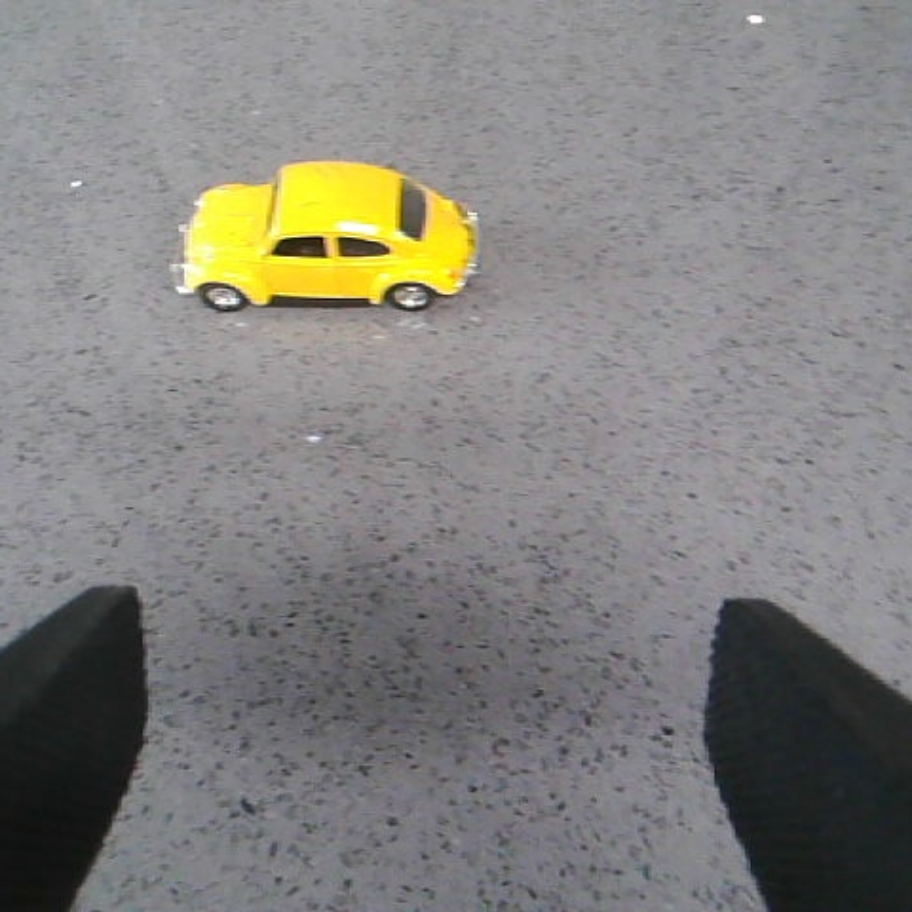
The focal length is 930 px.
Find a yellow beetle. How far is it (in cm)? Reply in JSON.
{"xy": [337, 228], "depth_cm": 31.6}
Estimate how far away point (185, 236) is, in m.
0.364
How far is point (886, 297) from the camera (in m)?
0.333
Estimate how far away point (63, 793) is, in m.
0.094
